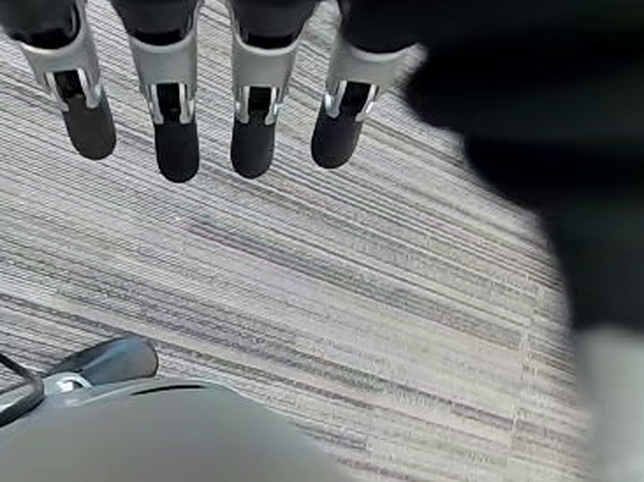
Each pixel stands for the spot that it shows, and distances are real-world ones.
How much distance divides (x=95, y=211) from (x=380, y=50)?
491 millimetres

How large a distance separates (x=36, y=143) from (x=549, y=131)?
554 millimetres

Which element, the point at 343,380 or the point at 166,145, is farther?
the point at 343,380

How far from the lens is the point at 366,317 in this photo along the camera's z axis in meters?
0.66

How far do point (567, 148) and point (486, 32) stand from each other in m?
0.02

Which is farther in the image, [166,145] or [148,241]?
[148,241]

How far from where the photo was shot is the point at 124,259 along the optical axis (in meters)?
0.55

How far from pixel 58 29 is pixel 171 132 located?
2.45 inches

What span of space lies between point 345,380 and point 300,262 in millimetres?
148

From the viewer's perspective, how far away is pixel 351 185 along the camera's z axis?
2.185 feet

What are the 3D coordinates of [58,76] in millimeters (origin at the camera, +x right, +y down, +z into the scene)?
(-64, -40, 130)

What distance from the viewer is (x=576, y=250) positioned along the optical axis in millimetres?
93

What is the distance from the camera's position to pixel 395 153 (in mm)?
690

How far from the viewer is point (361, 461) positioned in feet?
2.09

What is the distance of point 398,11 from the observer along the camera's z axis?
7.5 cm

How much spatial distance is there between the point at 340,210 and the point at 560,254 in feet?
1.84

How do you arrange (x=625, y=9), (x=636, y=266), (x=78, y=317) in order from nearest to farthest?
(x=625, y=9) → (x=636, y=266) → (x=78, y=317)

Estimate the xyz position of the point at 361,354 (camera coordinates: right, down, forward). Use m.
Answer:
(0.045, 0.134, 0.649)

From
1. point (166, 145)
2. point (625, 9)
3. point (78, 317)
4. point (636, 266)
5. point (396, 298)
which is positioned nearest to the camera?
point (625, 9)

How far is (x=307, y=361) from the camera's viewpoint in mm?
619

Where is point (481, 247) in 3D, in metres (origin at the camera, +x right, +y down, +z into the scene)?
(0.196, 0.010, 0.723)

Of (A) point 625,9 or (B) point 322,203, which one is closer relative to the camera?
(A) point 625,9

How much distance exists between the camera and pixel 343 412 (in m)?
0.63
